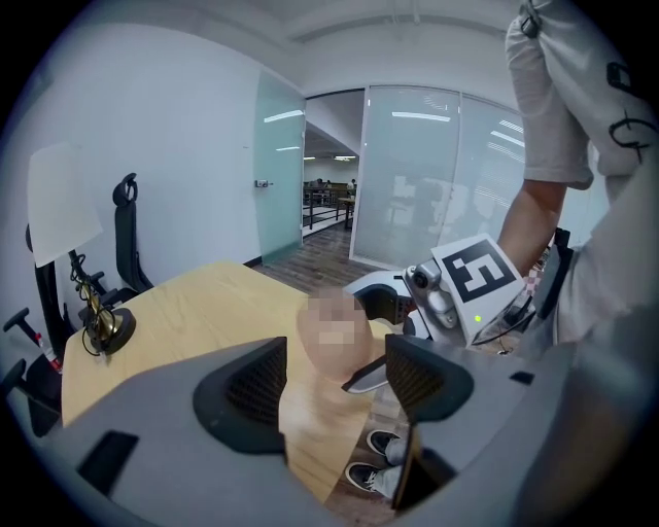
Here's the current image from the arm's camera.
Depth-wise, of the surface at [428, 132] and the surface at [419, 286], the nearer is the surface at [419, 286].
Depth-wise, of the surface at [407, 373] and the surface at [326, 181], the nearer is the surface at [407, 373].
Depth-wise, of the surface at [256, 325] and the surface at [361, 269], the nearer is the surface at [256, 325].
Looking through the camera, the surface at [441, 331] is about 12 cm away.
